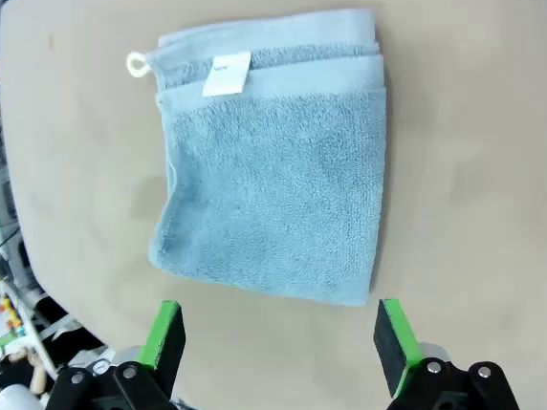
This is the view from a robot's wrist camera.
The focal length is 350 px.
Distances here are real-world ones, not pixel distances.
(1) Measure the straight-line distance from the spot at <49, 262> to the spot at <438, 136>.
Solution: Close to 25.5 inches.
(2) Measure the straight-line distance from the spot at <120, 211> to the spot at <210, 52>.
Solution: Close to 8.5 inches.
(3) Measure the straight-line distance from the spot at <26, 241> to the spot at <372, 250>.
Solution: Close to 27.1 inches.
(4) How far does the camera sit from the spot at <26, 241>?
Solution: Depth: 23.3 inches.
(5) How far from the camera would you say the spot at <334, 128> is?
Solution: 7.7 inches or so.
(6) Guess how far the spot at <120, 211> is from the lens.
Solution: Maybe 14.2 inches.
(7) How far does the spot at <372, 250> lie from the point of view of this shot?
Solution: It's about 8.6 inches away.
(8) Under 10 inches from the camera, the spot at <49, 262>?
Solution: no
